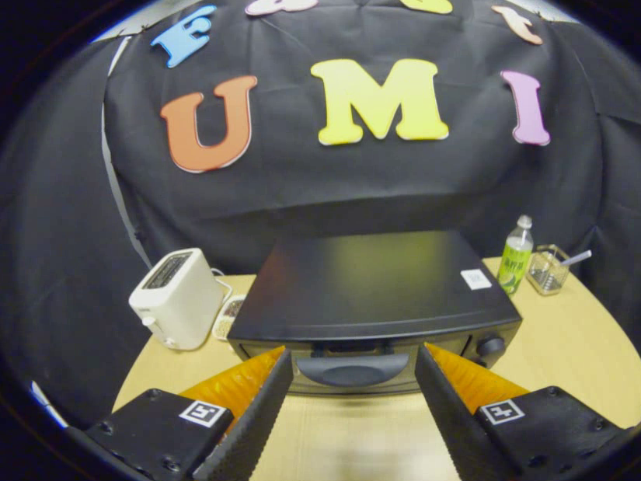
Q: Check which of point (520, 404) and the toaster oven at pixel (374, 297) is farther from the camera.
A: The toaster oven at pixel (374, 297)
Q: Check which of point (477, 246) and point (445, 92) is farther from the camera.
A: Point (477, 246)
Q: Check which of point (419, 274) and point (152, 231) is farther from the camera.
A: Point (152, 231)
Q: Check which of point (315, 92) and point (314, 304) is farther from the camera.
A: Point (315, 92)
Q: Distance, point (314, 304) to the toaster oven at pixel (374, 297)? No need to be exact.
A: 7 cm
